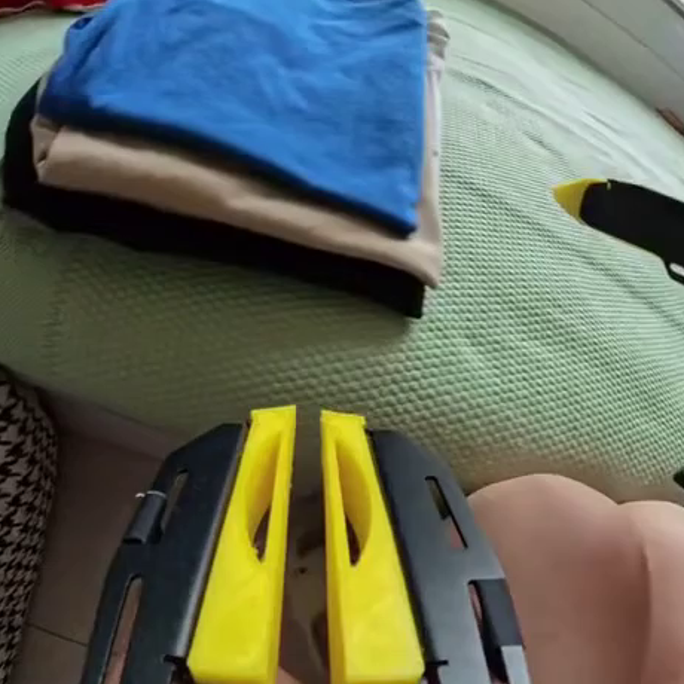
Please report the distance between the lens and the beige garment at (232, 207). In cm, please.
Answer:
Maybe 24.5 cm.
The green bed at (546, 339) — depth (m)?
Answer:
Roughly 0.369 m.
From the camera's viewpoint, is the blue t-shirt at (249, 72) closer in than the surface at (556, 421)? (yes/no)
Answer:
yes
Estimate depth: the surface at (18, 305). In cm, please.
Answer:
It's about 24.7 cm away.
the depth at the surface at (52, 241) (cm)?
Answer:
Roughly 25.4 cm from the viewpoint.
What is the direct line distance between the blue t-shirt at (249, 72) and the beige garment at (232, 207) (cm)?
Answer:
roughly 10.2 cm
